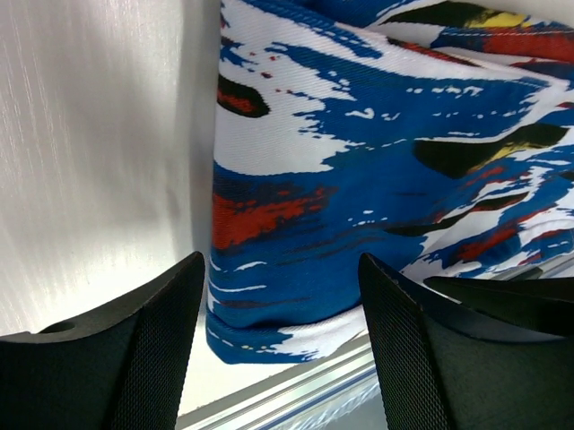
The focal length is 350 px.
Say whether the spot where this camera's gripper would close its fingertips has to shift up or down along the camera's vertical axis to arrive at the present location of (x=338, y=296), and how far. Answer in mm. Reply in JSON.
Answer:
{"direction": "down", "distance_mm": 24}

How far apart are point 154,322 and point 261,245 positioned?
2.89 inches

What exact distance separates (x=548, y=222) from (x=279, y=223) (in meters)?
0.337

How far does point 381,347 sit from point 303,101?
0.088 metres

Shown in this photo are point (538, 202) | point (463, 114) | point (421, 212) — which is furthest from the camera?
point (538, 202)

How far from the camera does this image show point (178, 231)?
0.166 meters

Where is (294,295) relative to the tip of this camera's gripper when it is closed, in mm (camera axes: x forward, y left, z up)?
(29, -7, -21)

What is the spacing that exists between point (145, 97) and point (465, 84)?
0.129 meters

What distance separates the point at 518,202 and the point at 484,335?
0.276 m

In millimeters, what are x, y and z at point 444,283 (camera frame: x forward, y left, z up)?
(223, -99, -42)

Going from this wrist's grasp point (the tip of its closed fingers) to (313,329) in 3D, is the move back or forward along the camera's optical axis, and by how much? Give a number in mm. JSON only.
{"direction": "forward", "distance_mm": 36}

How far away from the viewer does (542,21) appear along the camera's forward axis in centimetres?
17.0

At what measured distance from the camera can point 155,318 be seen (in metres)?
0.092

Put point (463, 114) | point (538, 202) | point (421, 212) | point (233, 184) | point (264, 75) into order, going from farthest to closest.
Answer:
point (538, 202)
point (421, 212)
point (463, 114)
point (233, 184)
point (264, 75)

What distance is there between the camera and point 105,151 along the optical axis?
0.428ft

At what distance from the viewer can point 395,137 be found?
0.156 meters

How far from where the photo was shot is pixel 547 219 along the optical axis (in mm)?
352

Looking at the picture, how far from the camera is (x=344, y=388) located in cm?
37.8

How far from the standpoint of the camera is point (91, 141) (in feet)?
0.414

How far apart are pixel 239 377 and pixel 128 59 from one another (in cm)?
22.7

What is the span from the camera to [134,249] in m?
0.158

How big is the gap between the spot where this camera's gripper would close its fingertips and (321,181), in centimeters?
3.8

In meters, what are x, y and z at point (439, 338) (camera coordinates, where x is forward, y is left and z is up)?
(0.074, -0.032, -0.026)

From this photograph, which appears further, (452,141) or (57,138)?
(452,141)

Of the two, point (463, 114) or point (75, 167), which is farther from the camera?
point (463, 114)

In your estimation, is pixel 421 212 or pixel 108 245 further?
pixel 421 212

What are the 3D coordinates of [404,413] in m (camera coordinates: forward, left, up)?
(0.095, -0.032, -0.054)
